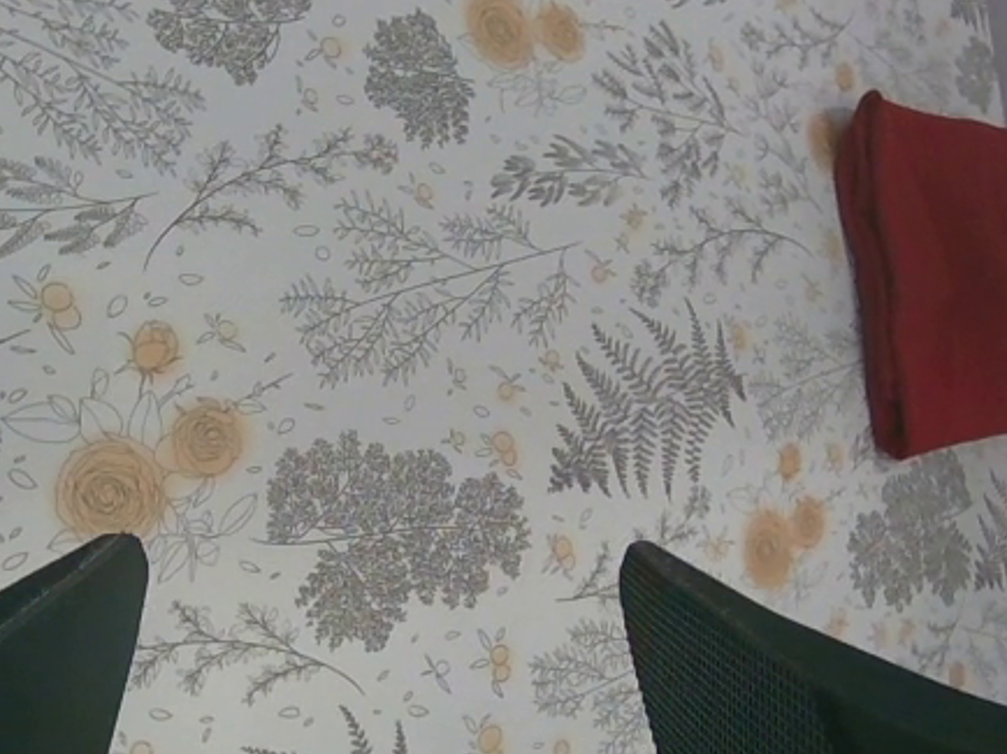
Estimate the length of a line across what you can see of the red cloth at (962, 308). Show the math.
Actual span: about 21.7 cm
Opposite edges: (942, 117), (976, 440)
Span in pixels = sqrt((976 - 942)^2 + (440 - 117)^2) = 325 px
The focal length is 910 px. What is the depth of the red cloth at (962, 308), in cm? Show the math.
Depth = focal length * actual span / span in pixels = 910 * 21.7 / 325 = 60.8 cm
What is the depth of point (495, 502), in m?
0.412
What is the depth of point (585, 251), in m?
0.453
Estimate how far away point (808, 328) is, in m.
0.544
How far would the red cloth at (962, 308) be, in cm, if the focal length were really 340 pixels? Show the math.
Depth = focal length * actual span / span in pixels = 340 * 21.7 / 325 = 22.7 cm
